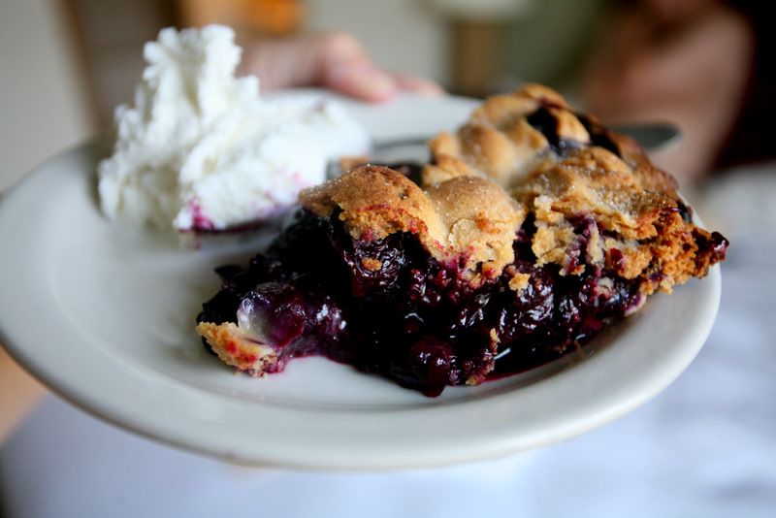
Measured from the camera, the flaky top crust seen at (533,186) is 19.4 cm away.
As the crow flies, the flaky top crust seen at (533,186) to the slice of blueberry pie seen at (465,255) is 3.2 cm.
